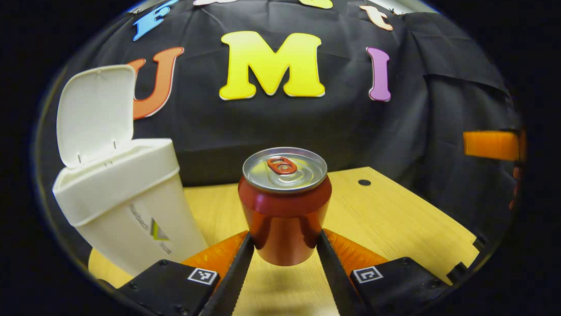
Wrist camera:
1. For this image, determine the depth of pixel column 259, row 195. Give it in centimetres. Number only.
8.7
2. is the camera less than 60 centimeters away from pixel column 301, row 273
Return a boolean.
True
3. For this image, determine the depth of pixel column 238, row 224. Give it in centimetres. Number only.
39.1
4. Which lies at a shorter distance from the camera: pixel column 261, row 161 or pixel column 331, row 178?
pixel column 261, row 161
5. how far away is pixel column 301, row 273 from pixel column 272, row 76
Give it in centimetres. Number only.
59.9
